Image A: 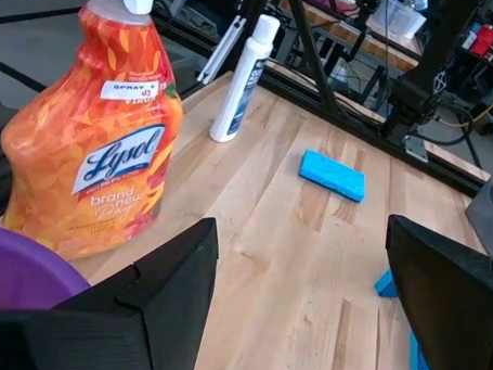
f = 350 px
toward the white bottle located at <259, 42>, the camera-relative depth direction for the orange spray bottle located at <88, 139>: farther
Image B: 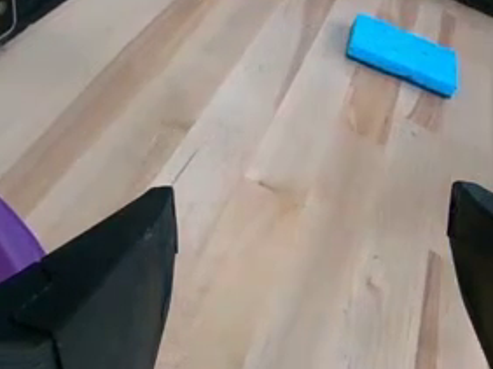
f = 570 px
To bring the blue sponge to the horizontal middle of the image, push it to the left.
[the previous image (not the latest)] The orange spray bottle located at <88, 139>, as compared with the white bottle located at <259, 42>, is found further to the left in the image.
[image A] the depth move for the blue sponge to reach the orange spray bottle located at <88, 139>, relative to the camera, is closer
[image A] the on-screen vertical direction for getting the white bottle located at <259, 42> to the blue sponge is down
